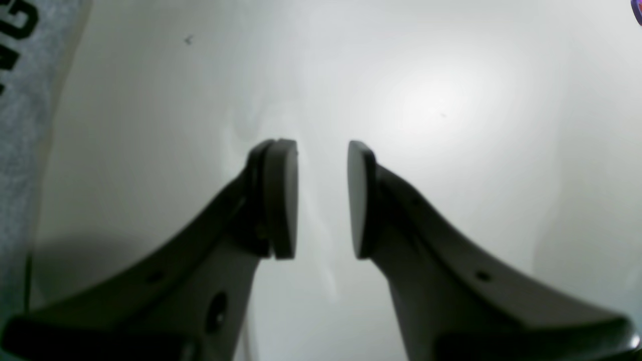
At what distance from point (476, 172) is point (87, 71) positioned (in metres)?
0.320

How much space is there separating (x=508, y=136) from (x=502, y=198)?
2.58 inches

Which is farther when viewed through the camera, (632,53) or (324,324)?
(632,53)

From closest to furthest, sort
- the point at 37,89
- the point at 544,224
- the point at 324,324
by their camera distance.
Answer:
the point at 37,89
the point at 324,324
the point at 544,224

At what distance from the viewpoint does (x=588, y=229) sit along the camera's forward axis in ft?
1.063

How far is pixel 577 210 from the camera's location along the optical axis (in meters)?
0.317

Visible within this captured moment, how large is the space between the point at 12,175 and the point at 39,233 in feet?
0.122

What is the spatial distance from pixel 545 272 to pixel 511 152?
140mm

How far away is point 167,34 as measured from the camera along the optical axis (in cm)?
18.8

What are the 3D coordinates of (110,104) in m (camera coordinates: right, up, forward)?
(-0.135, 0.049, 0.173)

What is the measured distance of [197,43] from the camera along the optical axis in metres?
0.195

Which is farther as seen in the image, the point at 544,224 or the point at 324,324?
the point at 544,224

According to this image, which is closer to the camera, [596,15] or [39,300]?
[39,300]

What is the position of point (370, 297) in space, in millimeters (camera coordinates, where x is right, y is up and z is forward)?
(41, -99, 233)

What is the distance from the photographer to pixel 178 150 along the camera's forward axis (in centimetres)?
18.8

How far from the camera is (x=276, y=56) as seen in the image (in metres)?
0.213

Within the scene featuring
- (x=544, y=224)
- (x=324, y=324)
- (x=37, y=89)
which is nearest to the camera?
(x=37, y=89)

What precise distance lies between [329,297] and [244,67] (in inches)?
7.45

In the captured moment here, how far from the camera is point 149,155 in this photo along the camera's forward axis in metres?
0.182

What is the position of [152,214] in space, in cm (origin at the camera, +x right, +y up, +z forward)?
(-11.2, -2.2, 18.2)

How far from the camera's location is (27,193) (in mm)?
160

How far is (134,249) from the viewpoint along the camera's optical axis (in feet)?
0.584

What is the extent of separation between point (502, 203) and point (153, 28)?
0.338 metres
